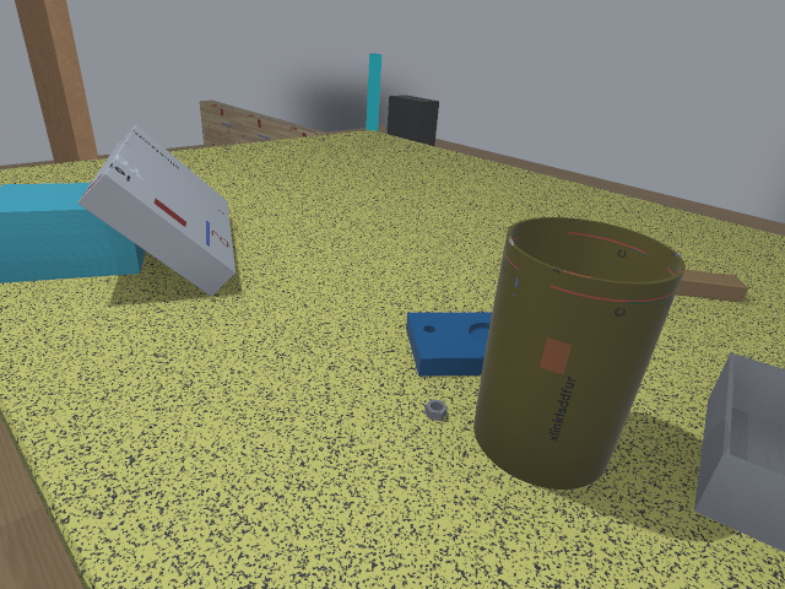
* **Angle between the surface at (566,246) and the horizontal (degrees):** 90
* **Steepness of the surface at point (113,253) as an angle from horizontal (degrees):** 90
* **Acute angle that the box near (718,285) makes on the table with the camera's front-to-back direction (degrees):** 84
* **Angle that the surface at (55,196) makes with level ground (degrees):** 0
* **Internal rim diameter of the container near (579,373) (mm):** 64
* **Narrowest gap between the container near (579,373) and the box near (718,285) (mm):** 186
